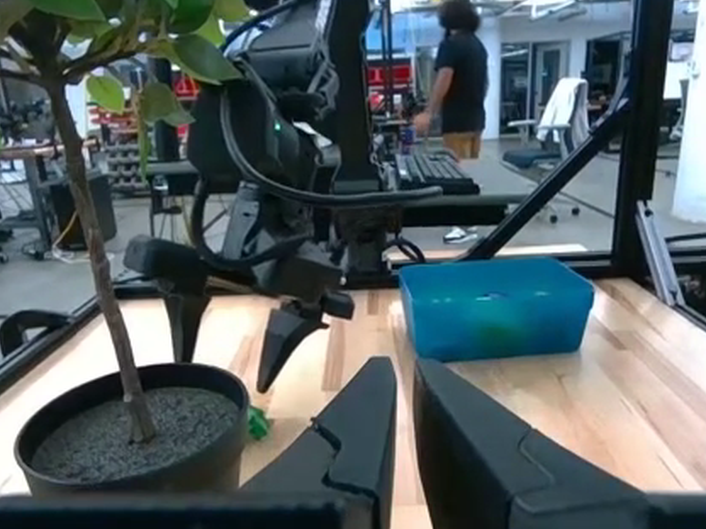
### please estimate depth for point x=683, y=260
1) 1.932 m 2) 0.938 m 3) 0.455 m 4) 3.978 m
2

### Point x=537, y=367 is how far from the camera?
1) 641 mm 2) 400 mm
1

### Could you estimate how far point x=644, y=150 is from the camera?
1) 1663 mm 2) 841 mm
2

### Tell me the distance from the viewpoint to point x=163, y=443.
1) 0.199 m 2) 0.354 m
2

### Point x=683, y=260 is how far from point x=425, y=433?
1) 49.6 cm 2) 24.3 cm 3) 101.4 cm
3

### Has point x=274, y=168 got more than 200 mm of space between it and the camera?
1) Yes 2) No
1

